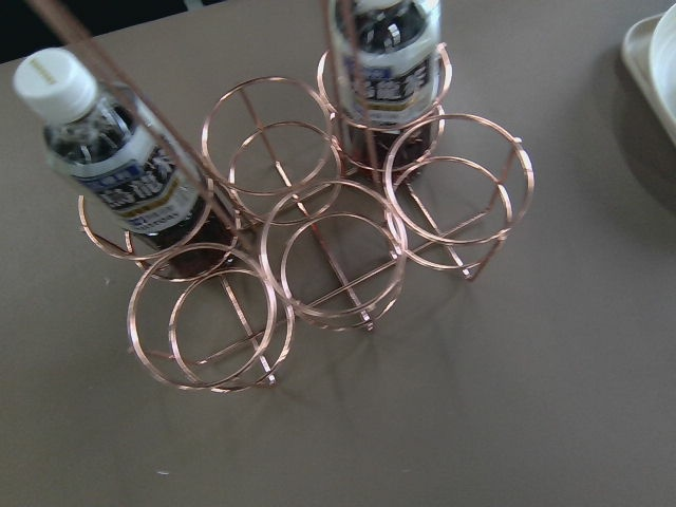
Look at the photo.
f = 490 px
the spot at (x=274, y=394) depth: 15.0 in
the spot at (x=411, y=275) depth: 15.7 in
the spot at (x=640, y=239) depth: 15.3 in
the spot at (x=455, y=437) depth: 14.2 in
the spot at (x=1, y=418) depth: 15.4 in
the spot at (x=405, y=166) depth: 14.5 in
